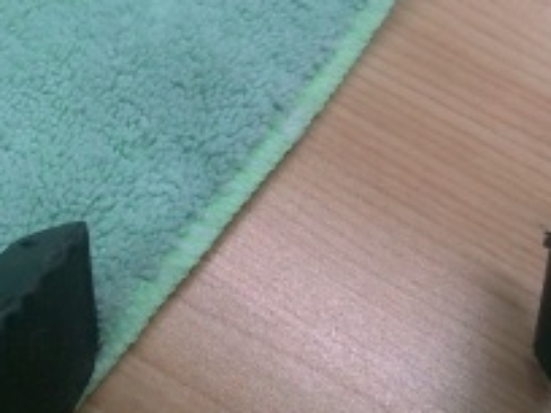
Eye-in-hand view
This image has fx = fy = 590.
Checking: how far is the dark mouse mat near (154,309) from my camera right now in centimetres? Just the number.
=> No dark mouse mat in view
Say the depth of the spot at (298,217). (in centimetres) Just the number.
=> 11.4
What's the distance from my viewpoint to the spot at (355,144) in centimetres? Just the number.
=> 12.1
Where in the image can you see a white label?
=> Not visible
